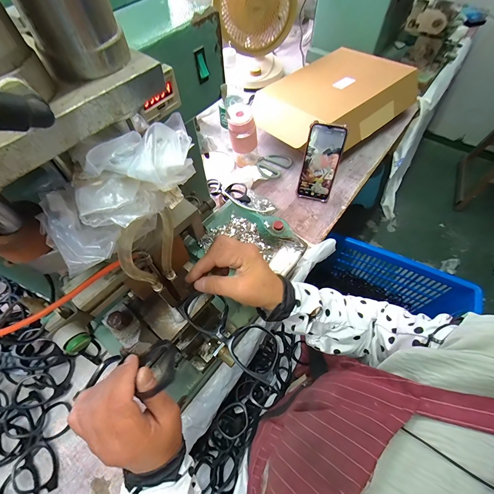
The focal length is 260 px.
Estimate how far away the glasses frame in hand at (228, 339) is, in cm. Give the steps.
Edge pixels: (182, 302), (275, 383)
Actual size across the view ≈ 13.6 cm
Apparent size = √((275 − 182)² + (383 − 302)²) = 123 px
Distance from the camera = focal length × actual size ÷ apparent size = 260 × 13.6 ÷ 123 = 28.7 cm
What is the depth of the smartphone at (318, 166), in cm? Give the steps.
Edge pixels: (330, 124), (314, 200)
Actual size across the view ≈ 17.5 cm
Apparent size = √((330 − 314)² + (200 − 124)²) = 78 px
Distance from the camera = focal length × actual size ÷ apparent size = 260 × 17.5 ÷ 78 = 58.3 cm
